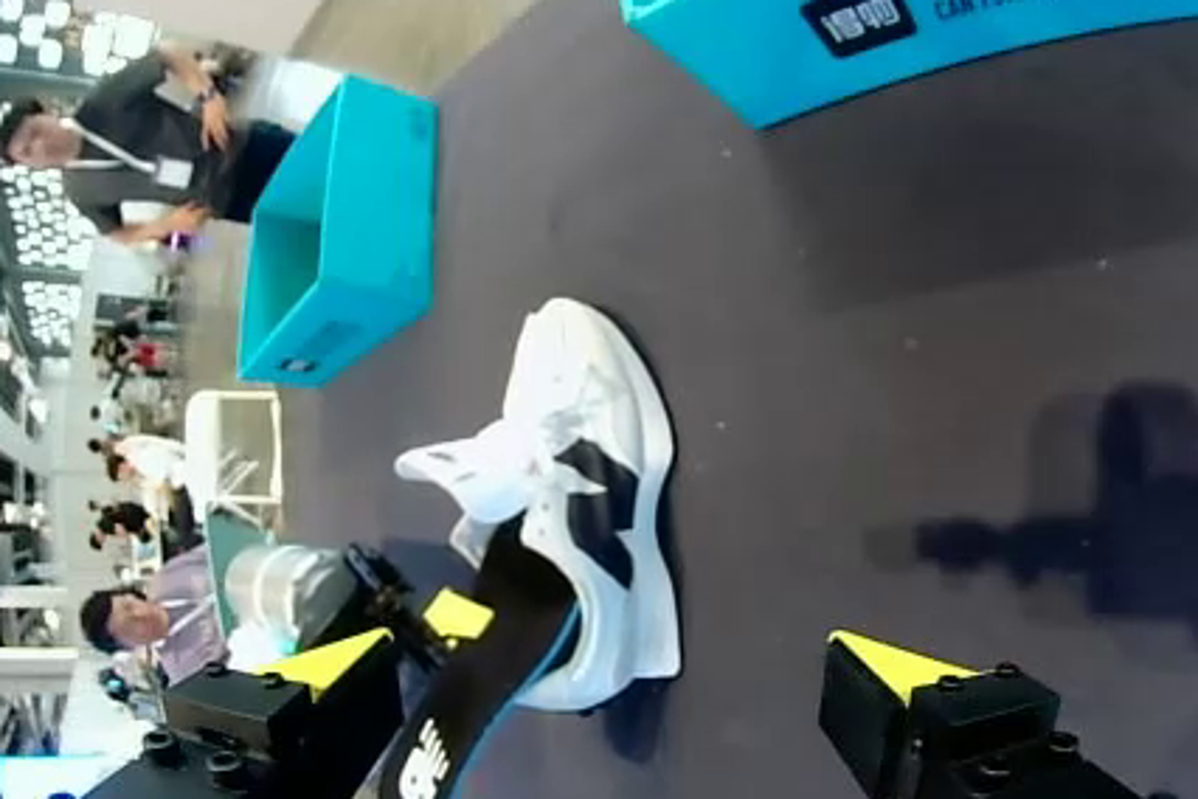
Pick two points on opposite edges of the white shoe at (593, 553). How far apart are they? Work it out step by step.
Actual size ≈ 22.8 cm
Endpoints: (506, 389), (659, 677)
Size in pixels = √((659 − 506)² + (677 − 389)²) = 326 px
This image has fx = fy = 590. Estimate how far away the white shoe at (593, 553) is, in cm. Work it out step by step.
Depth = focal length × actual size / size in pixels = 590 × 22.8 / 326 = 41.3 cm
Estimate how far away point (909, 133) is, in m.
0.296
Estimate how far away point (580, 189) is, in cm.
48.2
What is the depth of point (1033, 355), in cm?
25.3
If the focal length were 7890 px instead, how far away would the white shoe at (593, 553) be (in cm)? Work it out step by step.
Depth = focal length × actual size / size in pixels = 7890 × 22.8 / 326 = 551.8 cm
